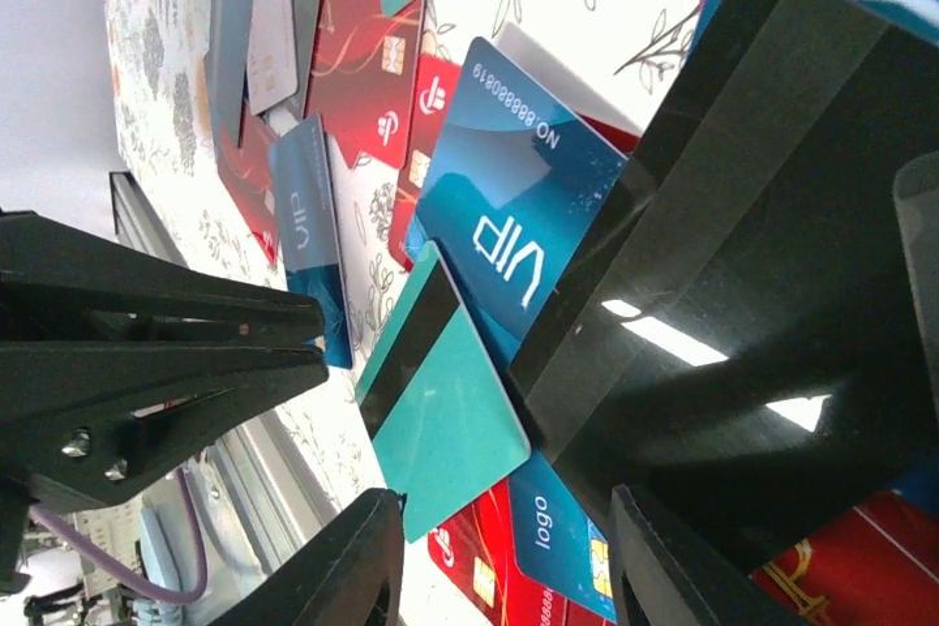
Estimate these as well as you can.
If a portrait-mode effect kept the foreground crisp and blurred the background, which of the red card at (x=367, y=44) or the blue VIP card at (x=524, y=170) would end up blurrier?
The red card
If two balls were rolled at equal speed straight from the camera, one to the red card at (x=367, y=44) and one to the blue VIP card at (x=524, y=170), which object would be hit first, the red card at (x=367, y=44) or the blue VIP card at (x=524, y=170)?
The blue VIP card
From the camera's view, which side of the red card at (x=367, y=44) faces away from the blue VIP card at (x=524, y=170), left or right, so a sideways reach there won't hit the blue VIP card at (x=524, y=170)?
Left
